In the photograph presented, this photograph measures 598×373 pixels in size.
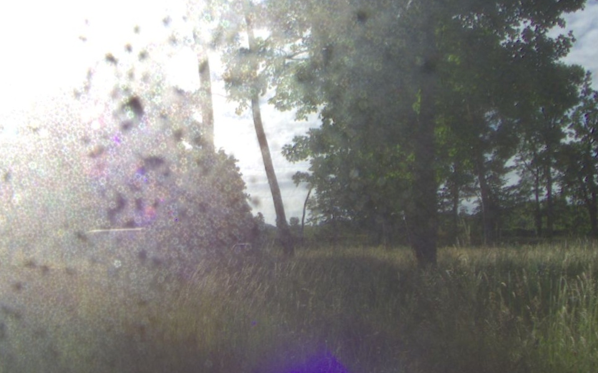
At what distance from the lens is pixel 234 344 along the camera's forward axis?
4.64 m

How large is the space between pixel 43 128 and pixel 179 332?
16590mm

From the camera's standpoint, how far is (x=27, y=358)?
5350 mm

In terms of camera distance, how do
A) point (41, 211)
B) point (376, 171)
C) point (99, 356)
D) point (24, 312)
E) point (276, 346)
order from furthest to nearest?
point (41, 211), point (376, 171), point (24, 312), point (99, 356), point (276, 346)

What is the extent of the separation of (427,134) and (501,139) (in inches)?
1113

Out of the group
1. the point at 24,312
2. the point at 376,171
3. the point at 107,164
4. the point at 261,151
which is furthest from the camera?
the point at 261,151

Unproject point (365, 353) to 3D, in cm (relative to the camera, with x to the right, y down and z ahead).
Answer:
(47, 115, 443)

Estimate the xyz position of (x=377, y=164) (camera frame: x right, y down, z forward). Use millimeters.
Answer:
(2233, -598, 18781)

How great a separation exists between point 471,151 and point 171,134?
11.3 metres

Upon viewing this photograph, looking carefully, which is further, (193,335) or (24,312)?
(24,312)

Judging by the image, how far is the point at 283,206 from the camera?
3280 cm

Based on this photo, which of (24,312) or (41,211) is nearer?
(24,312)

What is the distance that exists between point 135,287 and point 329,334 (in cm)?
360

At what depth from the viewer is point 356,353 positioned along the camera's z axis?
4.33 meters

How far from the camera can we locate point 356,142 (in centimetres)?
1780

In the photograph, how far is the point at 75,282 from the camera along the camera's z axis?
25.1ft

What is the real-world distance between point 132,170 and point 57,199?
44.1 metres

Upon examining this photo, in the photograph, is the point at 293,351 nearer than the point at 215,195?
Yes

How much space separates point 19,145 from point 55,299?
194 cm

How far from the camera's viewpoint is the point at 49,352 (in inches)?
202

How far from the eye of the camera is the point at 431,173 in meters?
17.7

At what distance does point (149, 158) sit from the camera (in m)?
24.6

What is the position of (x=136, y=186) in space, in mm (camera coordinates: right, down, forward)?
(-3770, -25, 13954)
